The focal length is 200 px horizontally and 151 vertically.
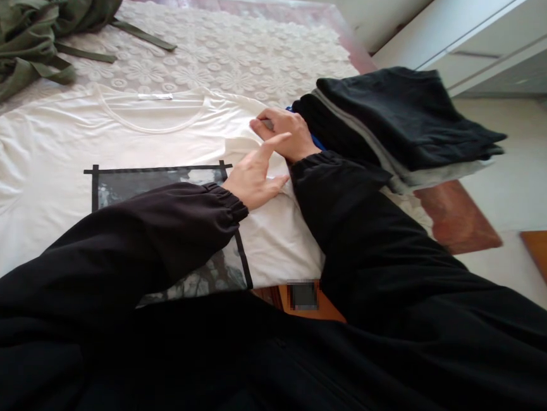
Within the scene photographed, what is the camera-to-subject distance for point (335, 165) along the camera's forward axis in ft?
1.12

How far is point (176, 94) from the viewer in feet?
1.09

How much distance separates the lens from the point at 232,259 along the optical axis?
30.0 centimetres

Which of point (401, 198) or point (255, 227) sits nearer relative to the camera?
point (255, 227)

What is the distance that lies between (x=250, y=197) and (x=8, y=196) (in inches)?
13.24

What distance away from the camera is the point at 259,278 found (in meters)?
0.31

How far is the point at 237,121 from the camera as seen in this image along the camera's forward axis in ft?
1.24

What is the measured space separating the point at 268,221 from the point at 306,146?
0.18 m

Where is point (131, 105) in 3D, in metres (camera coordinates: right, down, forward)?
(-0.246, -0.246, 0.285)

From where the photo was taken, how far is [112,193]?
0.23 metres

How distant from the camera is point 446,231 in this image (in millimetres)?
537

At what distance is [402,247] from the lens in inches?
13.40

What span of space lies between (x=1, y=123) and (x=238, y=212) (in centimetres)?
40.7

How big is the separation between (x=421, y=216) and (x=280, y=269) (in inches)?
12.86

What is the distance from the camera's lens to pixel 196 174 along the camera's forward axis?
12.16 inches

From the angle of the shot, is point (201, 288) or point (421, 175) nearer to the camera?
point (201, 288)

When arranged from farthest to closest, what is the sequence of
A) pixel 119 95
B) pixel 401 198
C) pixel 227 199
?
1. pixel 401 198
2. pixel 119 95
3. pixel 227 199

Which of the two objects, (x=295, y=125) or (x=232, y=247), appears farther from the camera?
(x=295, y=125)

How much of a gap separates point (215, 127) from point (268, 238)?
28.4cm

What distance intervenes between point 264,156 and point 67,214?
0.30m

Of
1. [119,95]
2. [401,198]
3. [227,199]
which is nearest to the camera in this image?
[227,199]

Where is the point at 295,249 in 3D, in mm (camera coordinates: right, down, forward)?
(29, 91, 349)

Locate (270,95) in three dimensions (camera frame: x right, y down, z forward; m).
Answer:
(-0.006, -0.321, 0.447)
